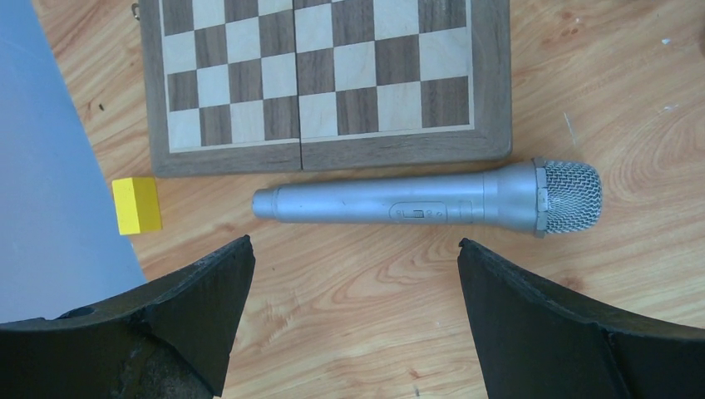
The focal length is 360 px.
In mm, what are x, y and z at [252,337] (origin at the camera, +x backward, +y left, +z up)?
(-319, 95, -120)

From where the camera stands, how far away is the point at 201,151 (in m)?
0.29

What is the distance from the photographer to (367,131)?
0.814 feet

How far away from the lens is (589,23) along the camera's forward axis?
0.23 m

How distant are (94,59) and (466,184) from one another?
0.37 metres

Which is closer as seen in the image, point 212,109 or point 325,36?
point 325,36

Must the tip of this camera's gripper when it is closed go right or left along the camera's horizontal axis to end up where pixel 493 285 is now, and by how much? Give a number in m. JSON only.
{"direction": "right", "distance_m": 0.043}

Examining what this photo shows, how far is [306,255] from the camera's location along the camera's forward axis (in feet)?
0.98

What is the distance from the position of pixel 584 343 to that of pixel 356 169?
0.657 ft

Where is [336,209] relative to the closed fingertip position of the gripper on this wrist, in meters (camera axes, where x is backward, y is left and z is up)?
(-0.105, 0.015, 0.013)

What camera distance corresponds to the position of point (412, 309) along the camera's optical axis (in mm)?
275

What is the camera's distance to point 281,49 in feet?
0.86

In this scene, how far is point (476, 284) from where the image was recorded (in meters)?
0.12

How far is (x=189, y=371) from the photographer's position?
0.09m

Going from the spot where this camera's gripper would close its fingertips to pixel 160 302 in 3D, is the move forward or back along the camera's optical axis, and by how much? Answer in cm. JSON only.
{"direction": "back", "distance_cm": 6.9}

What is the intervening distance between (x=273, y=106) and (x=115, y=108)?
191 millimetres

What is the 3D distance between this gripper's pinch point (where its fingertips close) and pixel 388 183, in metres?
0.10

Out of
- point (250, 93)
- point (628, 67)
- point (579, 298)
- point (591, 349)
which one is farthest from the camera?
point (250, 93)

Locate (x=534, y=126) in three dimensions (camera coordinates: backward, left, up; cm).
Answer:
(-24.0, -11.8, 5.1)

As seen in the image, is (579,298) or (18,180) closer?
(579,298)

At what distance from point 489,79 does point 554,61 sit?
0.167 feet

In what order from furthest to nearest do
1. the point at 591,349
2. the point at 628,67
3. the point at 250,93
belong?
the point at 250,93 > the point at 628,67 > the point at 591,349

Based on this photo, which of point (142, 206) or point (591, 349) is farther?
point (142, 206)

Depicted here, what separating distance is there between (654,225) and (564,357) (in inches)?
8.23

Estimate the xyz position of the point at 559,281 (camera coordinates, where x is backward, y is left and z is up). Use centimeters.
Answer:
(-24.3, -13.7, -5.3)

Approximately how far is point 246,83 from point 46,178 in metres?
0.24

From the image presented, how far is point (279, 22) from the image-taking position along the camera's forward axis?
261 millimetres
